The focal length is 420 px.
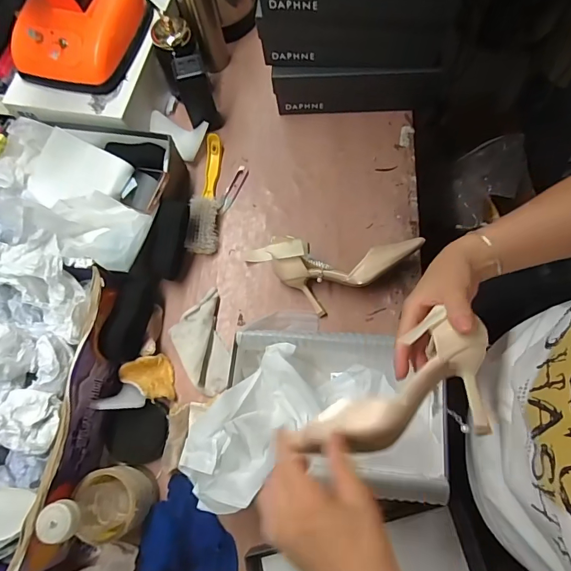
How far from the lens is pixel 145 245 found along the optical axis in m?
0.681

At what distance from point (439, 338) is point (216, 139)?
1.920 feet

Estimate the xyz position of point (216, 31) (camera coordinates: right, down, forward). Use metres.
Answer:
(-0.135, -0.501, 0.840)

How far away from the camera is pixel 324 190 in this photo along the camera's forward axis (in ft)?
2.509

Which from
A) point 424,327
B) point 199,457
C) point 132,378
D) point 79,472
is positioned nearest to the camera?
point 424,327

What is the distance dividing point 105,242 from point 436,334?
47.4cm

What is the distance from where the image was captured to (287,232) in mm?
756

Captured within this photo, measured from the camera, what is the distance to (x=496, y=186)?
1.051m

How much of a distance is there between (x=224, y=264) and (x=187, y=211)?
106 mm

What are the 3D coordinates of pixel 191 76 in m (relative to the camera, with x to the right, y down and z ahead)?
(-0.154, -0.347, 0.709)

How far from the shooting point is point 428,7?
24.71 inches

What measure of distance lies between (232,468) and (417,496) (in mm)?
239

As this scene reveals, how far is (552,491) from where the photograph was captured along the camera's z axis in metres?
0.272

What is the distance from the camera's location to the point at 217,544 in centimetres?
58.6

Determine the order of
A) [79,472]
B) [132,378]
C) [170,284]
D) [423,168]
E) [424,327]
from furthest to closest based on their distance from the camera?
[423,168], [170,284], [132,378], [79,472], [424,327]

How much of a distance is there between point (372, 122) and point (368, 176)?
4.86 inches

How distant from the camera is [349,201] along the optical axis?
29.61 inches

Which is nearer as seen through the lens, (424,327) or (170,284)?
(424,327)

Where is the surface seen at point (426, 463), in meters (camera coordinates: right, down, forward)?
(0.190, 0.240, 0.545)

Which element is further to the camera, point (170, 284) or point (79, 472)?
point (170, 284)

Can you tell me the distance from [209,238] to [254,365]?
23.4 cm

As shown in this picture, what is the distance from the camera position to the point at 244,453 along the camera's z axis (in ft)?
1.614

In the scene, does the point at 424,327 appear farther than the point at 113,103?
No
